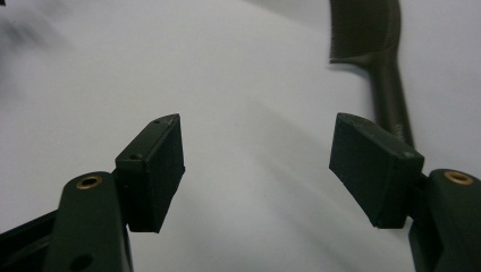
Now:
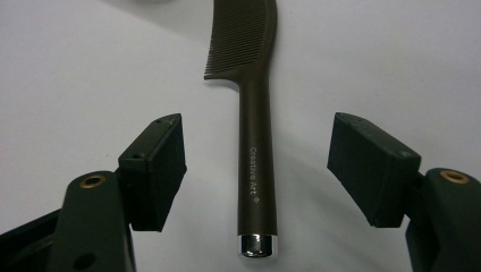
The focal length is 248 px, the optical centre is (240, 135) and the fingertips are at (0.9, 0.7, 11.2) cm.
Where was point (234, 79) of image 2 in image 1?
[361, 65]
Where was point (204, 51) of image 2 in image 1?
[324, 38]
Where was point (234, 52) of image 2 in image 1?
[359, 40]
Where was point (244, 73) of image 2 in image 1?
[373, 59]
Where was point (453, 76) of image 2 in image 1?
out of view
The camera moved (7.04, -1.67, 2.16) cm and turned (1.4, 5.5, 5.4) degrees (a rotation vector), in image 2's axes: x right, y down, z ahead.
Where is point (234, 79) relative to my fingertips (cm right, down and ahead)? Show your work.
Same point in image 1: (361, 65)
Lens distortion: small
With the camera's turn undone = (361, 65) rotated by (-1.4, -5.5, -5.4) degrees = (326, 65)
Parallax in x = 326 - 234 = 92 px
Pixels from centre = 326 - 240 = 86 px
Depth = (focal length * move right - pixels from centre * move ahead) / parallax = (248 * 7.04 - 86 * 2.16) / 92 = (1745.92 - 185.76) / 92 = 1560.16 / 92 = 17.0 cm
Right of the camera = (x - centre x) * depth / focal length = (234 - 240) * 17.0 / 248 = -0.4 cm
Down from the camera = (y - centre y) * depth / focal length = (79 - 135) * 17.0 / 248 = -3.8 cm
Offset = (right, down, depth) - fingertips = (-0.4, -3.8, 17.0) - (0.9, 0.7, 11.2) = (-1.3, -4.5, 5.8) cm
Between the fingers? no
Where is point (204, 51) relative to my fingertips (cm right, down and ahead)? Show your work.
Same point in image 1: (324, 38)
Lens distortion: small
With the camera's turn undone = (324, 38) rotated by (-1.4, -5.5, -5.4) degrees = (289, 41)
Parallax in x = 289 - 204 = 85 px
Pixels from centre = 289 - 240 = 49 px
Depth = (focal length * move right - pixels from centre * move ahead) / parallax = (248 * 7.04 - 49 * 2.16) / 85 = (1745.92 - 105.84) / 85 = 1640.08 / 85 = 19.3 cm
Right of the camera = (x - centre x) * depth / focal length = (204 - 240) * 19.3 / 248 = -2.8 cm
Down from the camera = (y - centre y) * depth / focal length = (51 - 135) * 19.3 / 248 = -6.5 cm
Offset = (right, down, depth) - fingertips = (-2.8, -6.5, 19.3) - (0.9, 0.7, 11.2) = (-3.7, -7.2, 8.1) cm
Between the fingers? no
